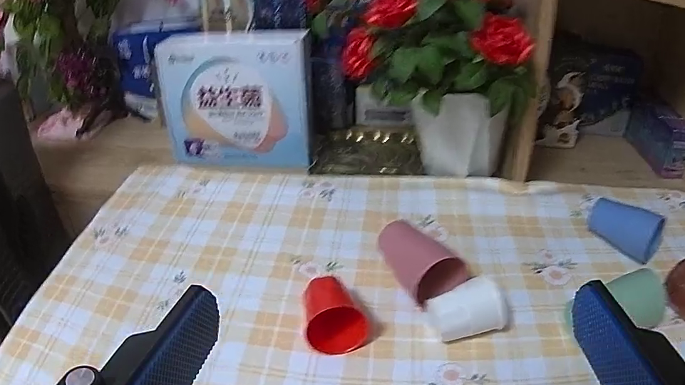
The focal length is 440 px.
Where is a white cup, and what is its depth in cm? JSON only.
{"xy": [472, 309], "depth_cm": 41.6}
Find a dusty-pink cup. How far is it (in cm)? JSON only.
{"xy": [425, 267], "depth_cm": 44.5}
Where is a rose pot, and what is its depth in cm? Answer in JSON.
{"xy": [460, 141], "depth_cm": 66.8}
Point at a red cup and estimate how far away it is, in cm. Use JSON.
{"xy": [322, 334], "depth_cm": 42.7}
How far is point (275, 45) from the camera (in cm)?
67.9
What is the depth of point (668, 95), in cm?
84.4
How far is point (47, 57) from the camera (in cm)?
77.9
